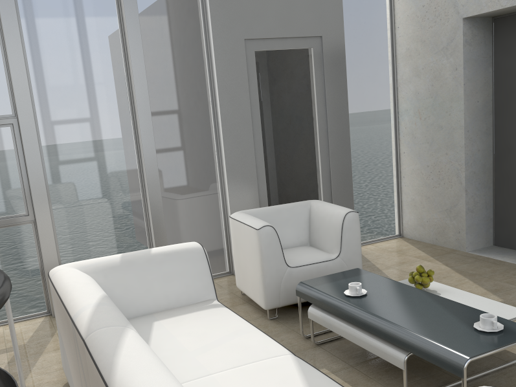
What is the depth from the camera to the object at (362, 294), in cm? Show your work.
Opposite edges: (343, 293), (367, 292)
True size parallel to the image plane ≈ 13.8 cm
Size in the image = √((367 - 343)² + (293 - 292)²) = 24 px
Focal length ≈ 570 px
Distance from the camera = focal length × true size / size in the image = 570 × 13.8 / 24 = 327.8 cm
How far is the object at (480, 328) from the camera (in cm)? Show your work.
Opposite edges: (473, 326), (504, 327)
True size parallel to the image plane ≈ 14.6 cm
Size in the image = √((504 - 473)² + (327 - 326)²) = 31 px
Distance from the camera = focal length × true size / size in the image = 570 × 14.6 / 31 = 268.5 cm
